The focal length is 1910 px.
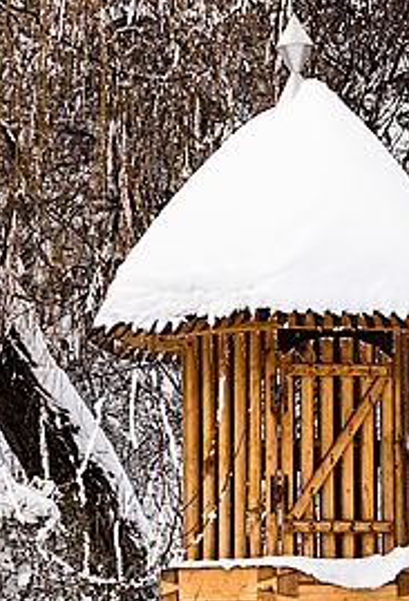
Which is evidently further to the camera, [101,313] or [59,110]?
[59,110]

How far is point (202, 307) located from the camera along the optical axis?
1064cm

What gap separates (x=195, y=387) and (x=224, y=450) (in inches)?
19.2

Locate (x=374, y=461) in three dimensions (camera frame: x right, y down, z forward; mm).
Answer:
(989, 937, 11072)

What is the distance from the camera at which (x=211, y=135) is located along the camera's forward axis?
44.8 ft

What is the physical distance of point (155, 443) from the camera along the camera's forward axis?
19998mm

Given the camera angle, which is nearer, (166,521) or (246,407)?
(246,407)

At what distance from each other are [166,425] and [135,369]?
1.17 metres

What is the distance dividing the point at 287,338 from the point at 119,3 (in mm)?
3677

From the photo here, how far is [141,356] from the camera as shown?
13.7m

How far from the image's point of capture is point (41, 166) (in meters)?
11.7

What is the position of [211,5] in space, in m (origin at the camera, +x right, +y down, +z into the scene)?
(0.04, -1.82, 11.93)

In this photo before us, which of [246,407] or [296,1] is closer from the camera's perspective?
[246,407]

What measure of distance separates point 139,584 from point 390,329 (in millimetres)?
5142

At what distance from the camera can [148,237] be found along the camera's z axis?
1131cm

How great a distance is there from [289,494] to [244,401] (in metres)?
0.60

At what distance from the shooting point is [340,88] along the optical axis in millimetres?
16891

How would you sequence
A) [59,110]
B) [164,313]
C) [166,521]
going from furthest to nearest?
[166,521]
[59,110]
[164,313]

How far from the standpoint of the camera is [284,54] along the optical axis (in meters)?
11.7

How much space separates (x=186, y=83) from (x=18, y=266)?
6.09 ft

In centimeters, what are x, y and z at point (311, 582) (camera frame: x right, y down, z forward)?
(61, 159, 1070)

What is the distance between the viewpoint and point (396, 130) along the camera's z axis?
18507 mm

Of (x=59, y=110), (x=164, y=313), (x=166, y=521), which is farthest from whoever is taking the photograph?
(x=166, y=521)
